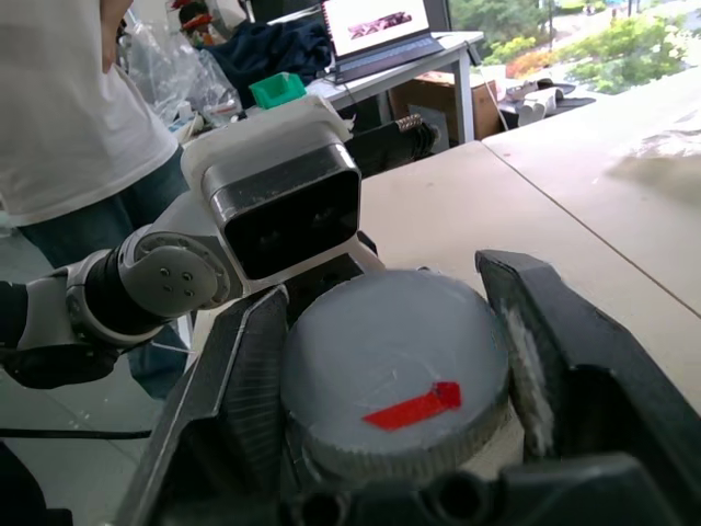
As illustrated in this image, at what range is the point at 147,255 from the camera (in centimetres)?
22.9

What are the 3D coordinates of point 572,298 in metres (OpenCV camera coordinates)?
(0.039, 0.006, 0.073)

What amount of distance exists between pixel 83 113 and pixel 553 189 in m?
0.911

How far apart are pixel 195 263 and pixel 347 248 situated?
0.117 metres

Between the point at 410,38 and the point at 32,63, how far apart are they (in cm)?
101.6

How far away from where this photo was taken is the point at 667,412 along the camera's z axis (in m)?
0.065

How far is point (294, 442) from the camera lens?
0.080m

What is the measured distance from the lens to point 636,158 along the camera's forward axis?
0.448 m

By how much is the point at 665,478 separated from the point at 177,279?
22.7cm

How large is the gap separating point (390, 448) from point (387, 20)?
148.9 centimetres

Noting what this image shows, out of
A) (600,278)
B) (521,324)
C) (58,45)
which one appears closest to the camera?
(521,324)

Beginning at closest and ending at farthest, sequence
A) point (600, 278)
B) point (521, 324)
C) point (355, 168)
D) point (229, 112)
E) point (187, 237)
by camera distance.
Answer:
point (521, 324), point (355, 168), point (187, 237), point (600, 278), point (229, 112)

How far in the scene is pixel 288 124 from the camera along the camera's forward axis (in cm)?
12.8

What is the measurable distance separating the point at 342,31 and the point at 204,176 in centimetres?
143.3

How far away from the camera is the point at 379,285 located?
3.99 inches

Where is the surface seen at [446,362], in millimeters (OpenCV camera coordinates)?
(19, 19, 80)

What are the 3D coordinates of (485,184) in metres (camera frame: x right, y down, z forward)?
(0.165, -0.091, 0.500)

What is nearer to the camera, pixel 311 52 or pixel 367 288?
pixel 367 288

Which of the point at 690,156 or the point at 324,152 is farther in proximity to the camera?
the point at 690,156

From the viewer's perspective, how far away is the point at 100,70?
0.893 meters

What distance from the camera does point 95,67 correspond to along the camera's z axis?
2.898 feet

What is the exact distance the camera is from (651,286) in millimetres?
316

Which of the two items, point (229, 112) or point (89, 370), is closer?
point (89, 370)
